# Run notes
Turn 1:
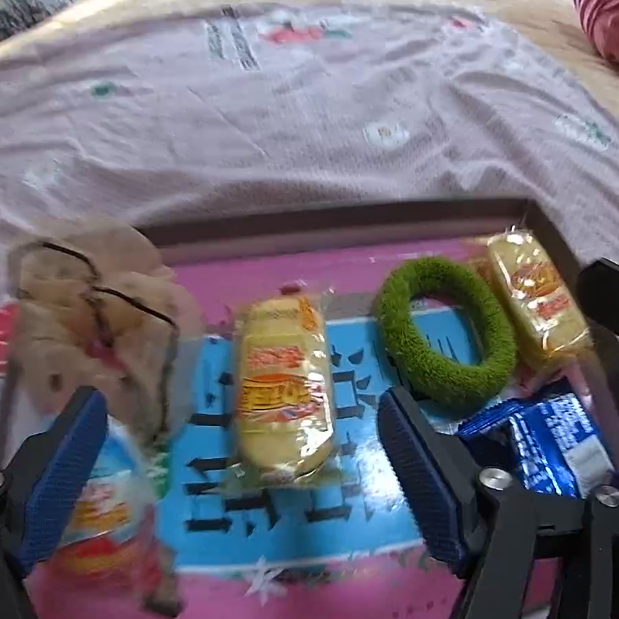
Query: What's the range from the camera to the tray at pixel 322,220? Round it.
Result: 24 cm.
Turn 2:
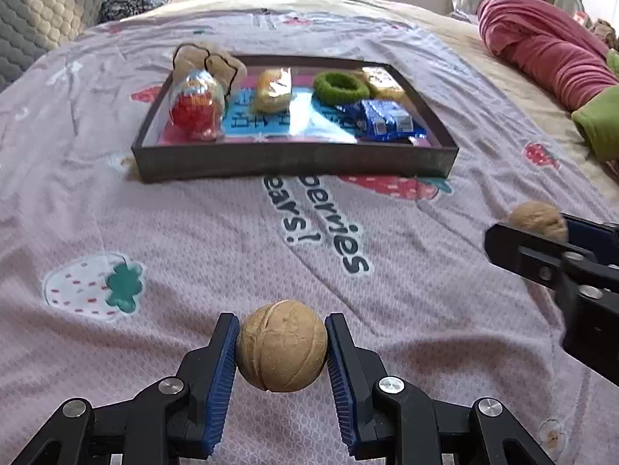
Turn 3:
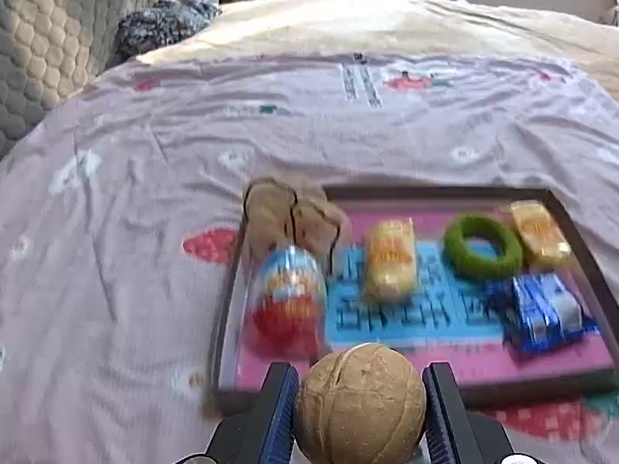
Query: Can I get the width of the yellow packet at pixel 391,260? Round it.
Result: 4 cm.
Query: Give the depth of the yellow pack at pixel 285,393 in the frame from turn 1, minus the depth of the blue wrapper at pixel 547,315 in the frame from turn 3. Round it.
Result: -18 cm.
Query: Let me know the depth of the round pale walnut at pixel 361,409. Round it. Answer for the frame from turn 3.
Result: 10 cm.
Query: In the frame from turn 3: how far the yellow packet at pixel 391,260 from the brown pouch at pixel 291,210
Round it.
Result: 10 cm.
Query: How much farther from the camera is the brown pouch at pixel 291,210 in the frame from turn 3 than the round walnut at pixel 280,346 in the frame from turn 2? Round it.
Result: 30 cm.
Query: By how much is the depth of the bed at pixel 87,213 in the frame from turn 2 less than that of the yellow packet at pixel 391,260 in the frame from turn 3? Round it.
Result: 15 cm.
